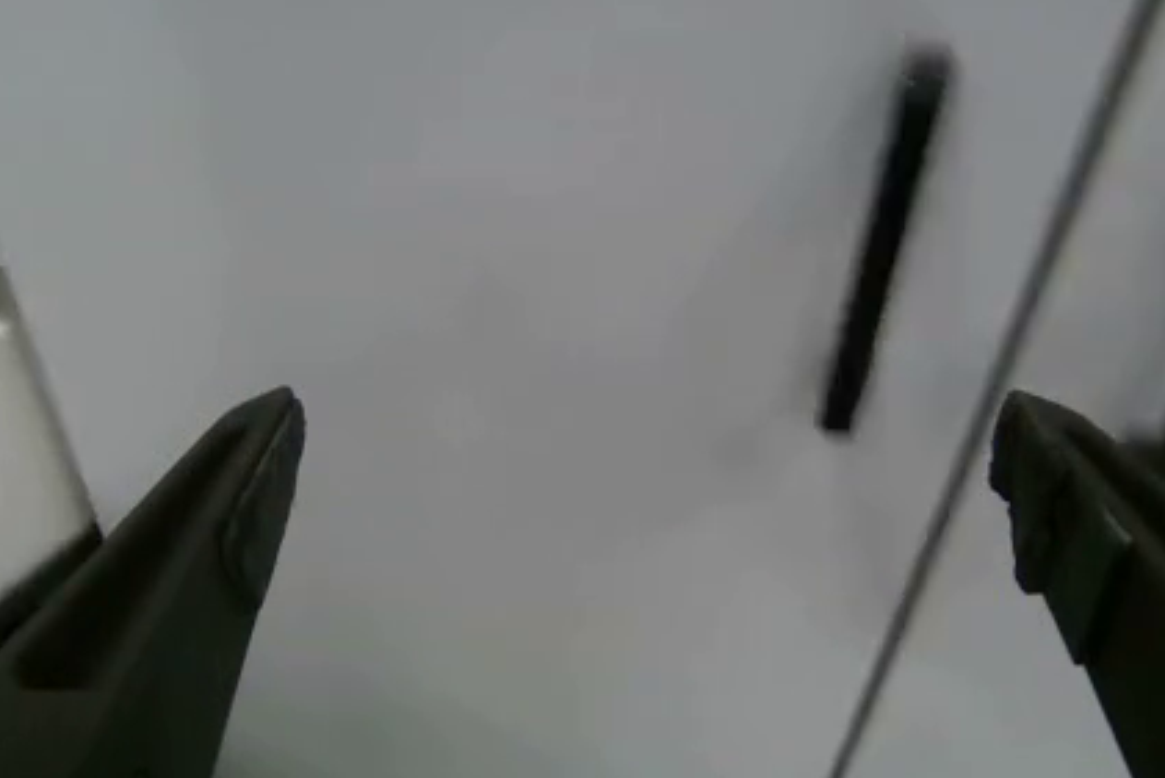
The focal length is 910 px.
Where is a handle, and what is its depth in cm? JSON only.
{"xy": [931, 62], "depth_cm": 21.0}
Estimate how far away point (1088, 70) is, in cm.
20.0
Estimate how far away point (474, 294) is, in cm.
29.8
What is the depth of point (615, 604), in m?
0.36
